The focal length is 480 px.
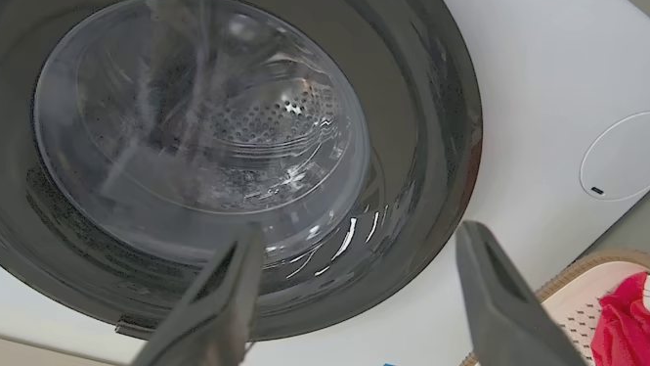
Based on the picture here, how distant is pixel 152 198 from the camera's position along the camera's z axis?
20.95 inches

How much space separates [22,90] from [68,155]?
0.280ft

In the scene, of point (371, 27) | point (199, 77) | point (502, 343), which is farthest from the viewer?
point (199, 77)

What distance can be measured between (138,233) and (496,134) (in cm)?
38.8

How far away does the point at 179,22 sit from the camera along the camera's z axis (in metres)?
0.418

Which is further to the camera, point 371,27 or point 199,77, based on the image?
point 199,77

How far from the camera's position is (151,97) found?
46.7cm

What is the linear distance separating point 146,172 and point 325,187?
191 millimetres

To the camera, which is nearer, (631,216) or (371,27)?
(371,27)

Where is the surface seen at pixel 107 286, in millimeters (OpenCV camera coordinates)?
(-230, 109, 525)

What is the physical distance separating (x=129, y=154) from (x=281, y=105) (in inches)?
6.49

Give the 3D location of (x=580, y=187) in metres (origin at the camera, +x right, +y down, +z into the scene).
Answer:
(0.277, 0.006, 0.505)

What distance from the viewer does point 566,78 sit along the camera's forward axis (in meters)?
0.417

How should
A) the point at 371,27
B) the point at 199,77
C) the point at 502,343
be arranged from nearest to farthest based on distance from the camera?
the point at 502,343, the point at 371,27, the point at 199,77

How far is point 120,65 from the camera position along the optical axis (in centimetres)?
43.4

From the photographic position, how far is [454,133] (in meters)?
0.416

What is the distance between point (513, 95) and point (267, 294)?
34.1 cm

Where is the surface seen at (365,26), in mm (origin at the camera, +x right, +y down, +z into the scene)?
(30, -116, 351)

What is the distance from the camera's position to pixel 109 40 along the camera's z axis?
1.351 ft

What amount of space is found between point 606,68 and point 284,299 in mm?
411

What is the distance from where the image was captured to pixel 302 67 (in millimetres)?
452

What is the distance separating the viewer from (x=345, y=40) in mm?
360
